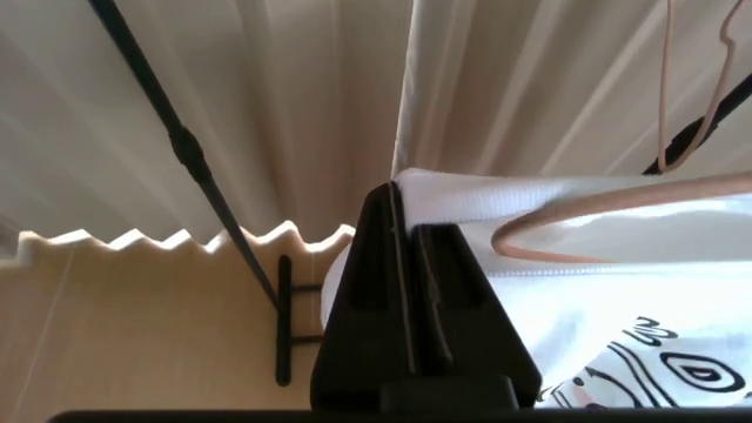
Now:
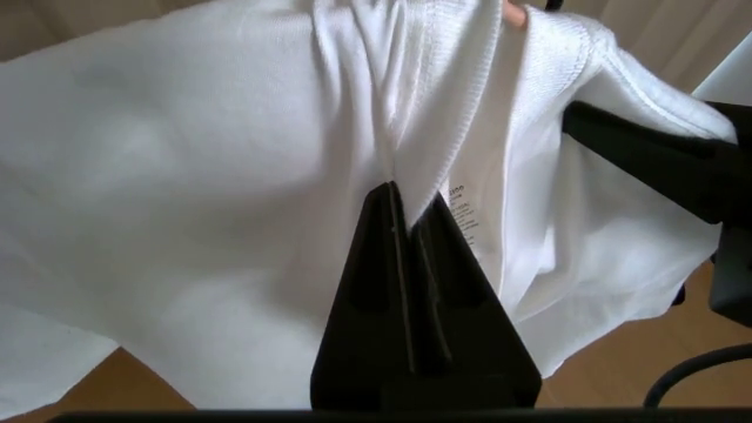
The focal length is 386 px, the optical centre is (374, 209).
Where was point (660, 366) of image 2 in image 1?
out of view
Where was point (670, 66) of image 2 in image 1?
out of view
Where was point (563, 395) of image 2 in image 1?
out of view
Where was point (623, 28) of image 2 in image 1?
out of view
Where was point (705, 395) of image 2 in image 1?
out of view
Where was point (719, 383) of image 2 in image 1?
out of view
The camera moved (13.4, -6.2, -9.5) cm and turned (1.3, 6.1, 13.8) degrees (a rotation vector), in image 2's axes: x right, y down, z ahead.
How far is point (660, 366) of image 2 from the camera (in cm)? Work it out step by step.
Same point in image 1: out of view, so can't triangulate
Estimated depth ≈ 126.7 cm
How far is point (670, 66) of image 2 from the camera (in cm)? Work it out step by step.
Same point in image 1: out of view, so can't triangulate
Estimated depth ≈ 122.0 cm
